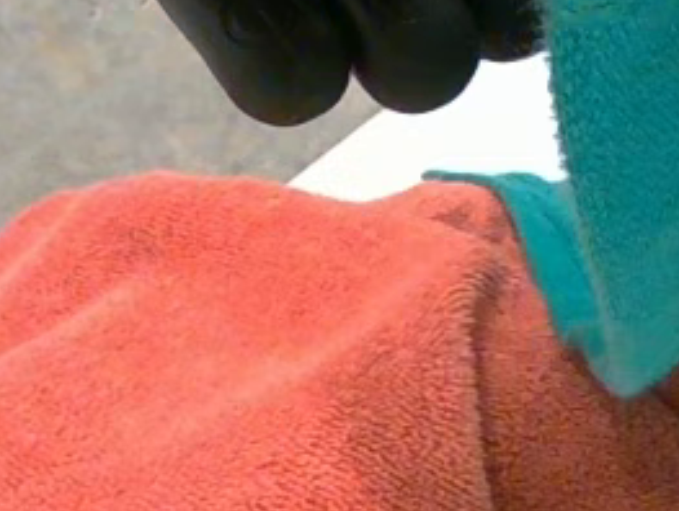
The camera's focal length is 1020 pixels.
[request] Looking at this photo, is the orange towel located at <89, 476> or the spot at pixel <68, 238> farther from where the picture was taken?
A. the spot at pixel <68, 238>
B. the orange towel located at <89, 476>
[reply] A
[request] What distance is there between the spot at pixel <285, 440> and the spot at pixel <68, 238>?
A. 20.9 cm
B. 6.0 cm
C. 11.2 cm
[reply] C
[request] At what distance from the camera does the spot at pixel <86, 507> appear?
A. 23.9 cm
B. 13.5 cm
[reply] A
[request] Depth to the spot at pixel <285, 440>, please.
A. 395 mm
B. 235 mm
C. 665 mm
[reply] B
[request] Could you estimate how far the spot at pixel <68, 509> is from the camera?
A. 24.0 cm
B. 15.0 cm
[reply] A
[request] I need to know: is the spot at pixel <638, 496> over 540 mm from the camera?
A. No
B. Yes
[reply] A
